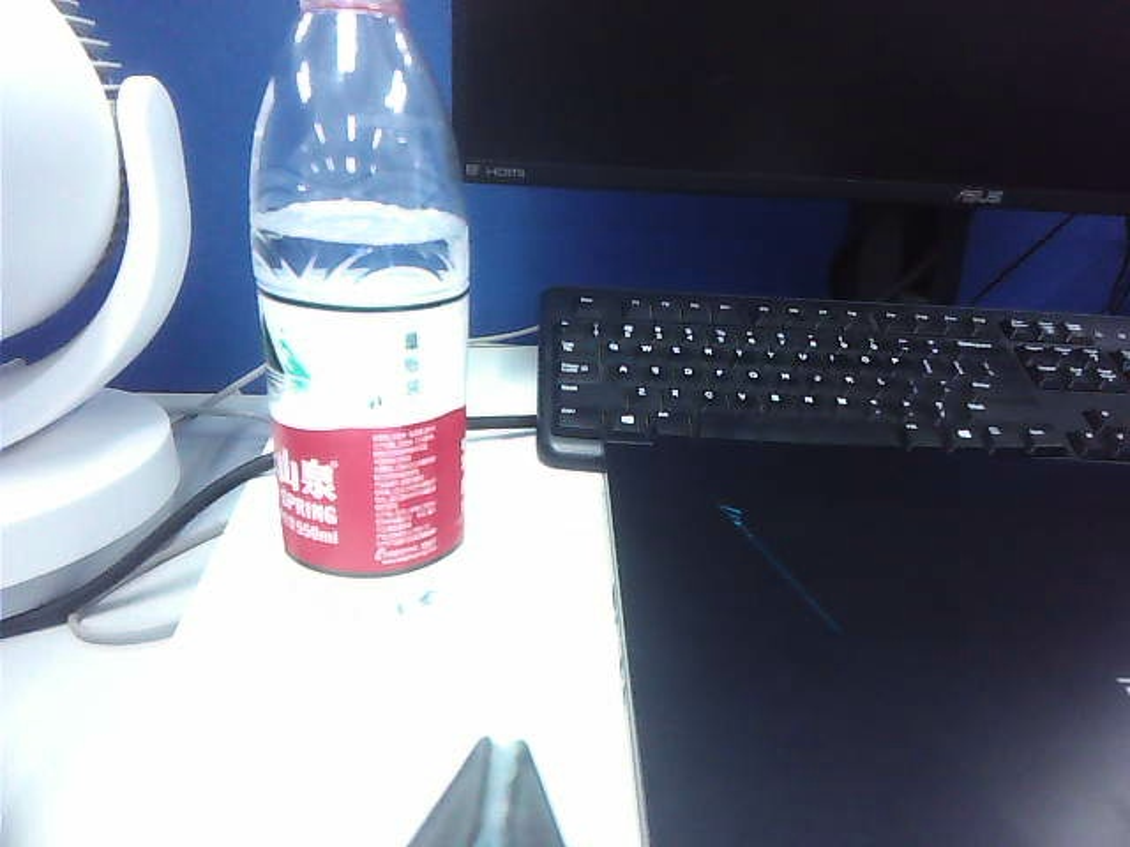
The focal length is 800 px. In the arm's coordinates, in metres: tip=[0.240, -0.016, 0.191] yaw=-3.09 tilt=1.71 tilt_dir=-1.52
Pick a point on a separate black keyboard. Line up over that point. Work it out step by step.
Separate black keyboard: pixel (638, 366)
Spot straight below the gripper: below the image
Offset right in the image ~ 0.042 m
Offset up in the image ~ 0.374 m
Image right, in the arm's axes = (cos(yaw), sin(yaw)) = (cos(-3.09), sin(-3.09)) = (-0.999, -0.052)
Image up, in the arm's axes = (-sin(yaw), cos(yaw)) = (0.052, -0.999)
Move = offset right * image right + offset up * image up = 0.042 * (-0.999, -0.052) + 0.374 * (0.052, -0.999) = (-0.023, -0.376) m
Target = tip + move = (0.240, -0.016) + (-0.023, -0.376) = (0.217, -0.392) m
Distance to move = sqrt((-0.023)**2 + (-0.376)**2) = 0.377 m
Lined up before moving (within 0.02 m)? 0.377 >= 0.02, so no
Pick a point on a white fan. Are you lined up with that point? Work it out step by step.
White fan: pixel (89, 457)
Spot straight below the gripper: below the image
Offset right in the image ~ -0.228 m
Offset up in the image ~ 0.282 m
Image right, in the arm's axes = (cos(yaw), sin(yaw)) = (cos(-3.09), sin(-3.09)) = (-0.999, -0.052)
Image up, in the arm's axes = (-sin(yaw), cos(yaw)) = (0.052, -0.999)
Move = offset right * image right + offset up * image up = -0.228 * (-0.999, -0.052) + 0.282 * (0.052, -0.999) = (0.242, -0.270) m
Target = tip + move = (0.240, -0.016) + (0.242, -0.270) = (0.482, -0.286) m
Distance to move = sqrt(0.242**2 + (-0.270)**2) = 0.363 m
Lined up (within 0.02 m)? 0.363 >= 0.02, so no
